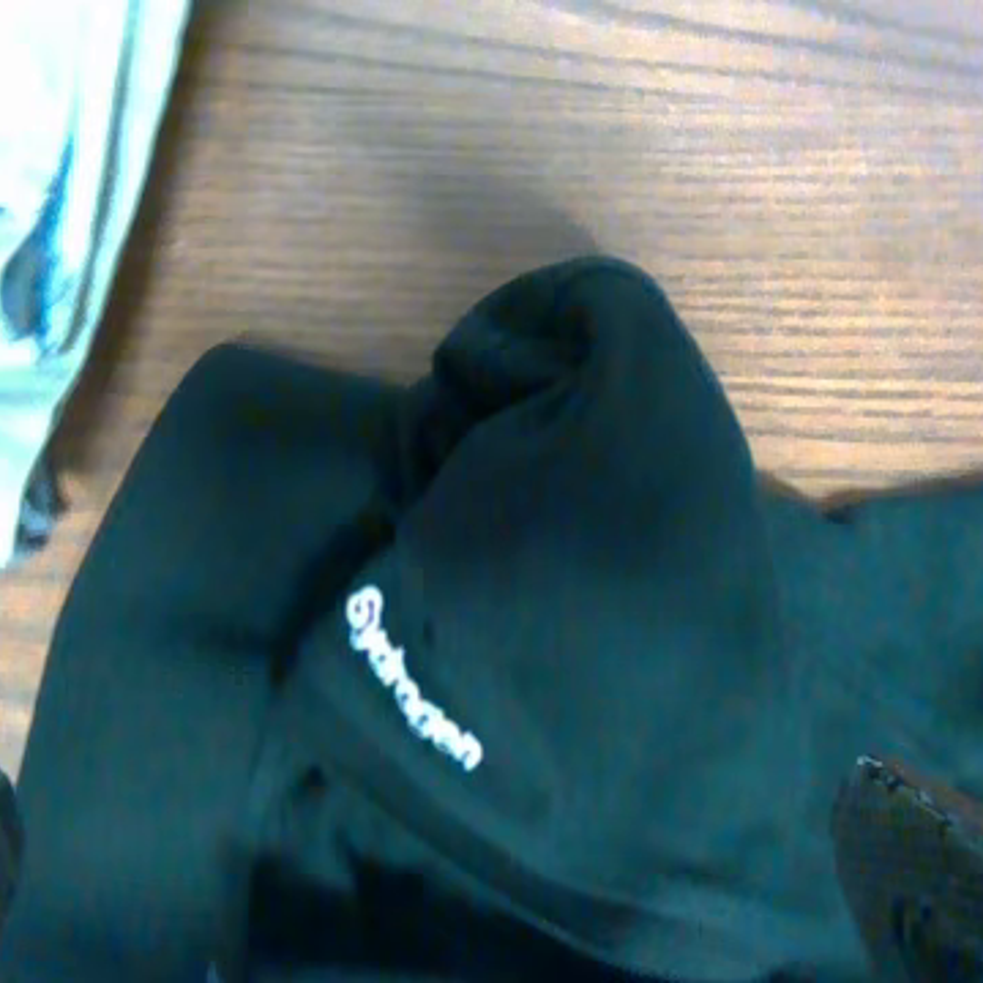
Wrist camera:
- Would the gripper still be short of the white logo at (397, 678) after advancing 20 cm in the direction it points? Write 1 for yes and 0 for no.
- 0
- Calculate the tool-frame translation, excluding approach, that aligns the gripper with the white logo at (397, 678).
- left: 0.8 cm and down: 6.4 cm
